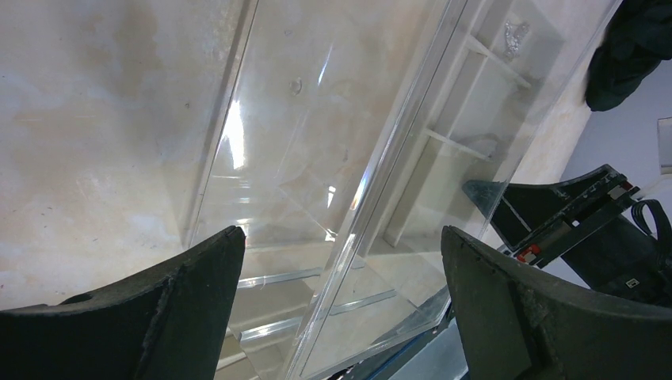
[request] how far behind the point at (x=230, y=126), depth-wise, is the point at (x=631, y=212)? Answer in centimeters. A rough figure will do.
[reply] By about 8 cm.
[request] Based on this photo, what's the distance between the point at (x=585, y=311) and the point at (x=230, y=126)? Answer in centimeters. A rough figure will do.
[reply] About 17 cm, straight-line.
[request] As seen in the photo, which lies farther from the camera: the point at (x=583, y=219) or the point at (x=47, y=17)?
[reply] It would be the point at (x=583, y=219).
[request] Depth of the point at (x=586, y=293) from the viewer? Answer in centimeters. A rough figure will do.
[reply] Approximately 8 cm.
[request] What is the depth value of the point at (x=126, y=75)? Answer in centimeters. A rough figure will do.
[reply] Its depth is about 14 cm.
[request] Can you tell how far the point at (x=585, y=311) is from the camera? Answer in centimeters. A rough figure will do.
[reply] It's about 6 cm away.
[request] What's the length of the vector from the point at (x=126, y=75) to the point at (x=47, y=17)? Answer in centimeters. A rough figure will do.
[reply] My estimate is 3 cm.
